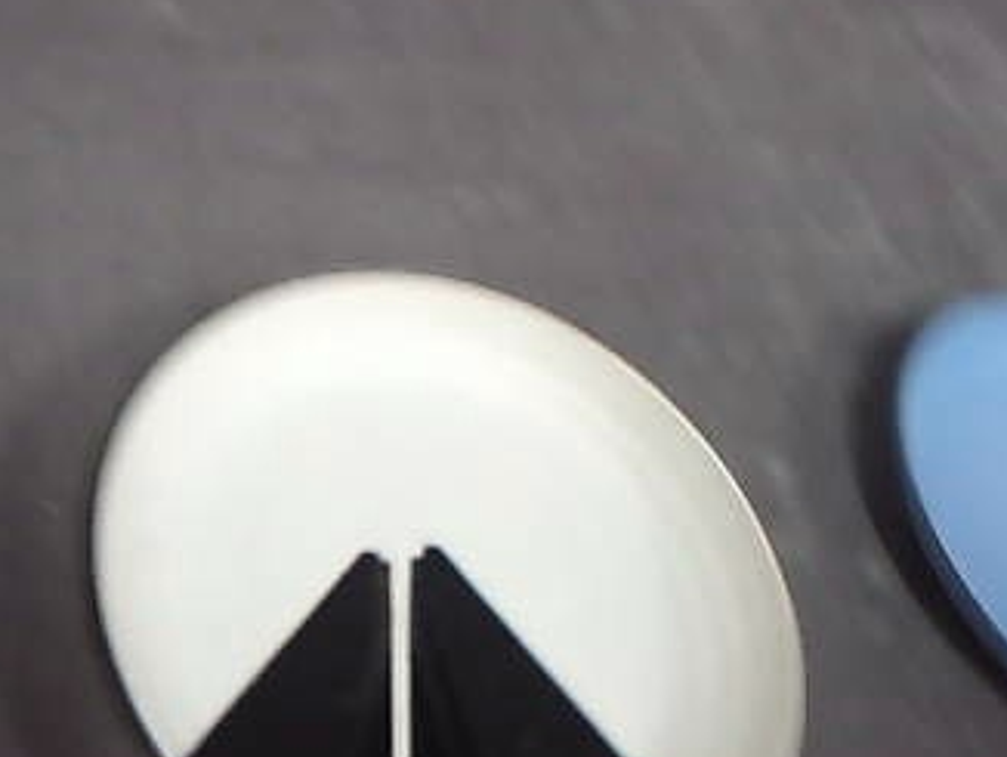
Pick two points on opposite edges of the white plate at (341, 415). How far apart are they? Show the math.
True span ≈ 20.4 cm
Edge pixels: (99, 486), (785, 597)
Span in the image = √((785 - 99)² + (597 - 486)²) = 695 px
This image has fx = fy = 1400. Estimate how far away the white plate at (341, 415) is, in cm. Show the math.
Distance = focal length × true span / span in the image = 1400 × 20.4 / 695 = 41.1 cm
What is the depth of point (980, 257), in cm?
60.4
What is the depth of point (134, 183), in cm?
46.7
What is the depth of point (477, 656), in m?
0.100
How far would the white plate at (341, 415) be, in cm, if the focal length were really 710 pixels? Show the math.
Distance = focal length × true span / span in the image = 710 × 20.4 / 695 = 20.8 cm
